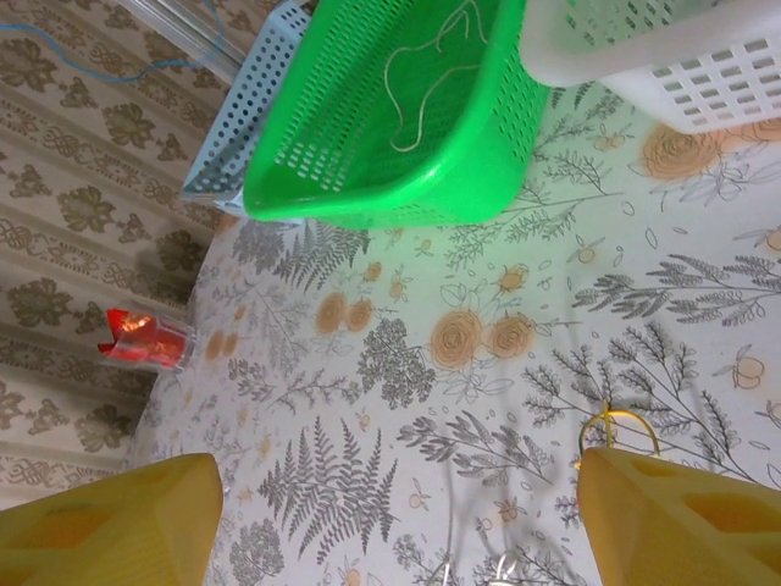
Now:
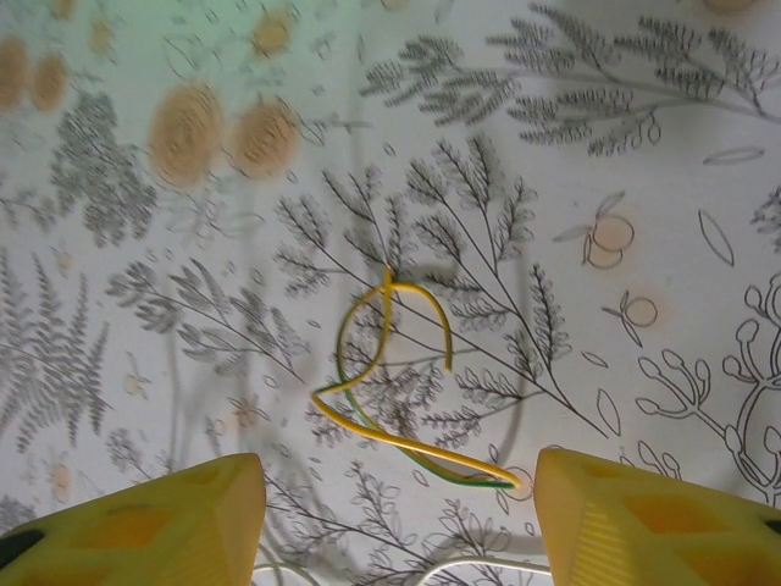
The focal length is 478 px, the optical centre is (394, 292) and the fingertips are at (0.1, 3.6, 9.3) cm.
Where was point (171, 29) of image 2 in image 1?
[445, 282]
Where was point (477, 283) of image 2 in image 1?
[666, 406]
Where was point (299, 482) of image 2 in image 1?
[554, 558]
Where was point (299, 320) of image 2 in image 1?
[544, 442]
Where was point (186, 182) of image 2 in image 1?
[457, 364]
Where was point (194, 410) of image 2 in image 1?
[466, 514]
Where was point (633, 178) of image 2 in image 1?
[755, 336]
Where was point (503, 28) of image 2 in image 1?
[655, 267]
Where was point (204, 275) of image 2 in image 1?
[472, 420]
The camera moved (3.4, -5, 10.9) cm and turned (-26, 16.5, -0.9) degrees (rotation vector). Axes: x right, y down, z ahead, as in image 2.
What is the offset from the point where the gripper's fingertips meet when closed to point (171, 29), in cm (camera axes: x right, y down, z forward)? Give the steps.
Match in image 1: (445, 282)
Lens distortion: small
With the camera's turn undone = (445, 282) rotated by (26, -16.5, 0.9) degrees = (303, 43)
Disparity in x = 303 - 171 = 132 px
Pixels from centre = 303 - 394 = -91 px
Depth = (focal length × move right - pixels from centre × move ahead) / disparity = (478 × 3.4 - (-91) × 10.9) / 132 = (1625.2 - (-991.9)) / 132 = 2617.1 / 132 = 19.8 cm
Right of the camera ≈ -9.4 cm
Down from the camera ≈ -11.0 cm
Offset = (right, down, depth) - fingertips = (-9.4, -11.0, 19.8) - (0.1, 3.6, 9.3) = (-9.5, -14.6, 10.5) cm
Between the fingers? no
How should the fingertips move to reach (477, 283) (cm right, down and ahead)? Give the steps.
Match in image 1: (666, 406)
Lens distortion: small
With the camera's turn undone = (666, 406) rotated by (26, -16.5, 0.9) degrees = (503, 186)
Disparity in y = 186 - 283 = -97 px
Pixels from centre = 186 - 292 = -106 px
Depth = (focal length × move down - pixels from centre × move ahead) / disparity = (478 × (-5) - (-106) × 10.9) / (-97) = (-2390 - (-1155.4)) / (-97) = -1234.6 / (-97) = 12.7 cm
Right of the camera = (x - centre x) × depth / focal length = (477 - 394) × 12.7 / 478 = 2.2 cm
Down from the camera = (y - centre y) × depth / focal length = (283 - 292) × 12.7 / 478 = -0.2 cm
Offset = (right, down, depth) - fingertips = (2.2, -0.2, 12.7) - (0.1, 3.6, 9.3) = (2.1, -3.8, 3.4) cm
Between the fingers? no
